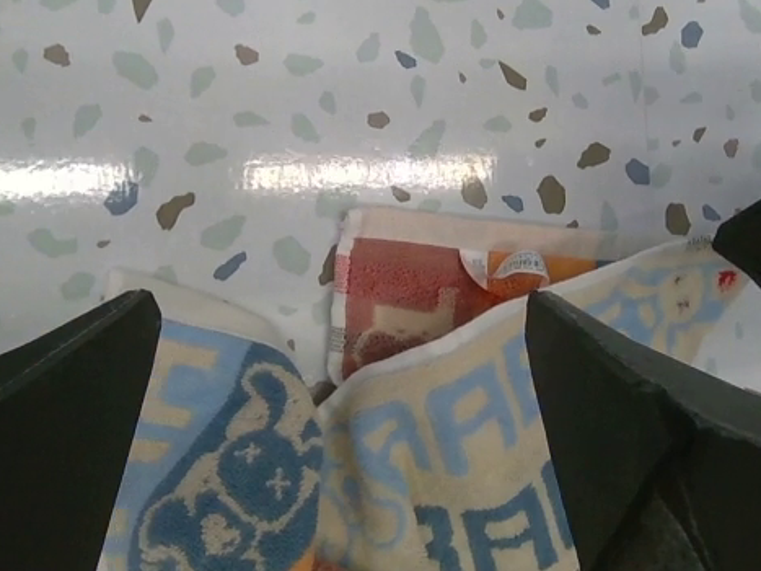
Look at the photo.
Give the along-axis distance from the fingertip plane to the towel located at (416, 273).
0.088 m
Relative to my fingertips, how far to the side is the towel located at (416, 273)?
0.028 m right
